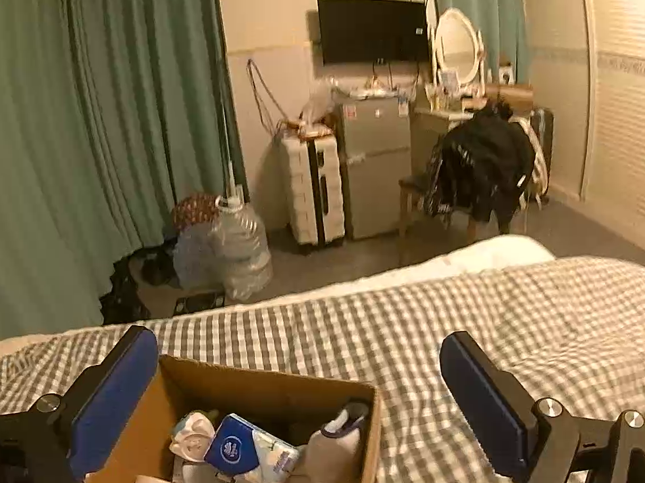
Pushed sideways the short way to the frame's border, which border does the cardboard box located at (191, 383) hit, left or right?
left
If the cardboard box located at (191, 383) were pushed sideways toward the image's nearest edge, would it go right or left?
left
